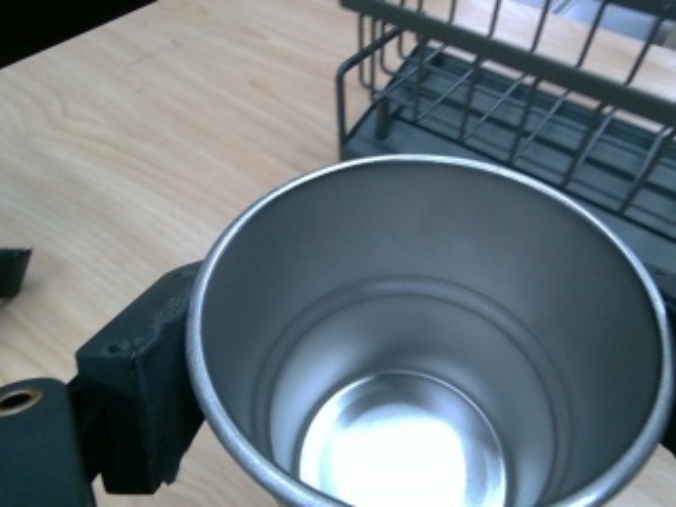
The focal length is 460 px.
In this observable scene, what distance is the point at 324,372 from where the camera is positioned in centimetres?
11.4

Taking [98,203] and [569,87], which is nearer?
[569,87]

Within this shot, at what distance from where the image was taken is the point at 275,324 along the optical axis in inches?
3.73

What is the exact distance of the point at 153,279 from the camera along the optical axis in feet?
0.789

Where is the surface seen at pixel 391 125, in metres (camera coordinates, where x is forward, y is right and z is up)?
(0.275, 0.033, 0.077)

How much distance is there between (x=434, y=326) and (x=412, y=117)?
0.622ft

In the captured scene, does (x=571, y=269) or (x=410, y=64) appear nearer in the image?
(x=571, y=269)

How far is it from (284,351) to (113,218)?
20.8cm

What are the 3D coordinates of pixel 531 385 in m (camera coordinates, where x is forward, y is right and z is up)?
(0.095, 0.041, -0.028)

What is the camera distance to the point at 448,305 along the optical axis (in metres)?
0.108

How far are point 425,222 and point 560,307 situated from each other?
0.032 meters

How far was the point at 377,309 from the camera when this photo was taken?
0.113m

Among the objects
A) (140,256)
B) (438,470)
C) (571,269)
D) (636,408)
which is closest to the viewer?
(636,408)

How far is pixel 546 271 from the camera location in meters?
0.086

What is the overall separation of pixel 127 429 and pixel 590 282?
0.075 meters

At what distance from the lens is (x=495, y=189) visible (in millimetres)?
86

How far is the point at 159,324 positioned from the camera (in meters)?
0.067

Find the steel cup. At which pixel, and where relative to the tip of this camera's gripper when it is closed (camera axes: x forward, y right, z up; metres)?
[432, 339], offset (0.005, 0.007, -0.015)
